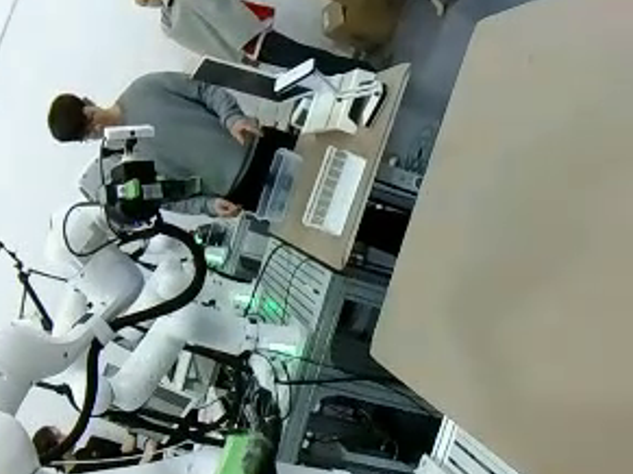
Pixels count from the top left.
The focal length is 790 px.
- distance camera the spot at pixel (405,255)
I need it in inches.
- 50.1 in
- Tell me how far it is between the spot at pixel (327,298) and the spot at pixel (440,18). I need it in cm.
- 250.5 cm
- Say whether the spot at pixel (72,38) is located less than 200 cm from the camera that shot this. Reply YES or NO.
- NO
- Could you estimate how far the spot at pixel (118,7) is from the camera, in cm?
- 396.9 cm
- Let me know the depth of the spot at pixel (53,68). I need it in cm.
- 392.6 cm
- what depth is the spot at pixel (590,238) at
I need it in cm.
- 78.4 cm
